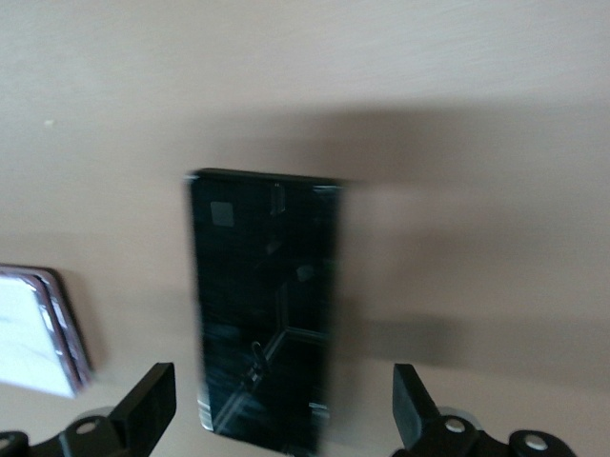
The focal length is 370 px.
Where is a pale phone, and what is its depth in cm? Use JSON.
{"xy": [33, 333], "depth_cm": 22.8}
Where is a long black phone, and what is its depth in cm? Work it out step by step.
Location: (265, 308)
Edge pixels: (198, 309), (330, 317)
Size in pixels = √((330 − 198)² + (317 − 309)²) = 132 px
Physical size ≈ 6.4 cm
Depth = focal length × physical size ÷ size in pixels = 370 × 6.4 ÷ 132 = 17.9 cm
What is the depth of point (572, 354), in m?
0.157
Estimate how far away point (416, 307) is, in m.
0.167
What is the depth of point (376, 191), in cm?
15.2
